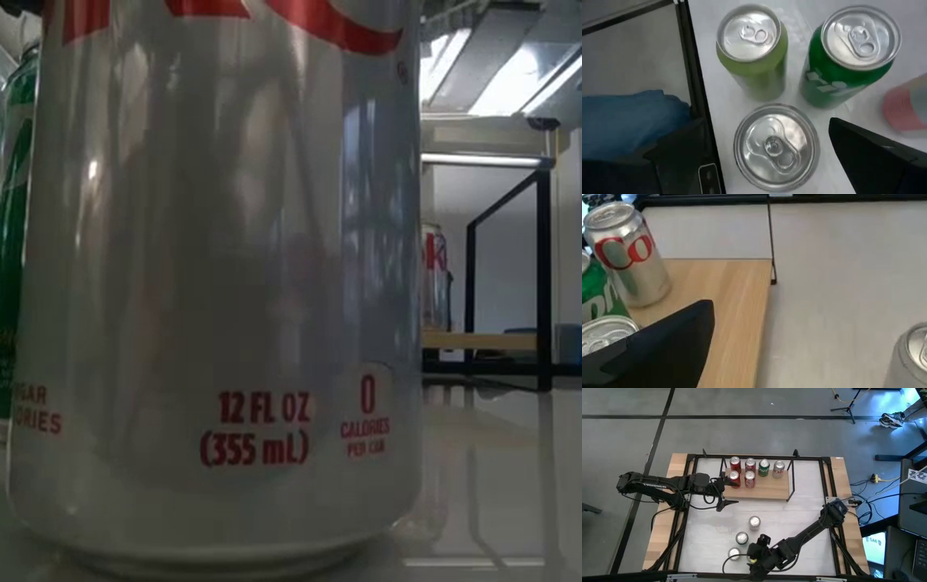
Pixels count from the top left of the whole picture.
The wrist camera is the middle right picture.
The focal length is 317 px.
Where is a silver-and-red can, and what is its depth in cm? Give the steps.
Pixel: (626, 253)
Opposite edges: (603, 204), (651, 303)
Size in pixels = sqrt((651 - 603)^2 + (303 - 204)^2) = 110 px
Actual size ≈ 12.7 cm
Distance = focal length * actual size / size in pixels = 317 * 12.7 / 110 = 36.6 cm
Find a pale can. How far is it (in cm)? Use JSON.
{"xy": [920, 380], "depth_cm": 23.9}
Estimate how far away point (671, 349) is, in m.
0.078
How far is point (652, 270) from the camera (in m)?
0.377
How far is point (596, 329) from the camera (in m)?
0.218
